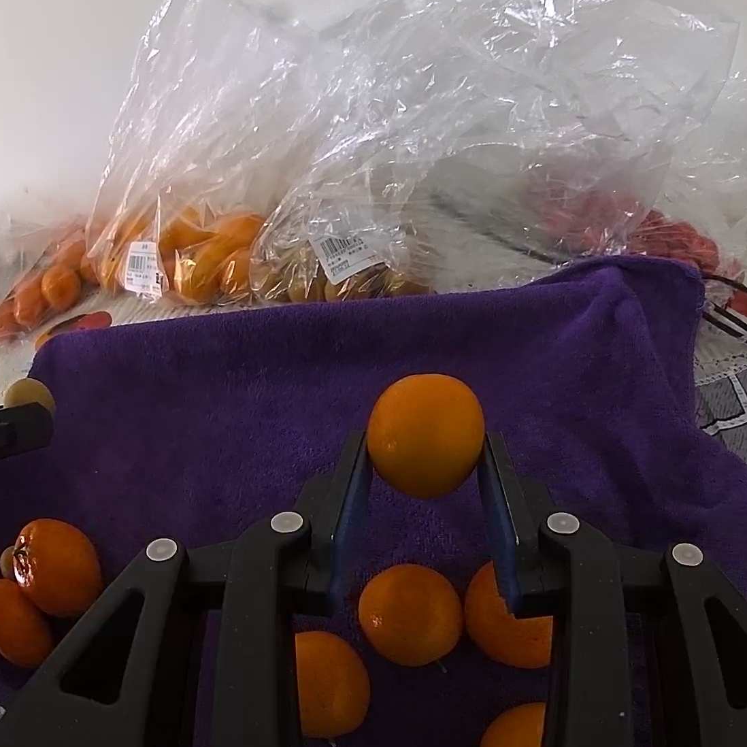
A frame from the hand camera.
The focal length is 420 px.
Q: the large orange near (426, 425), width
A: 3.0 centimetres
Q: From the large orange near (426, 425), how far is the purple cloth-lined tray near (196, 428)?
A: 13.7 centimetres
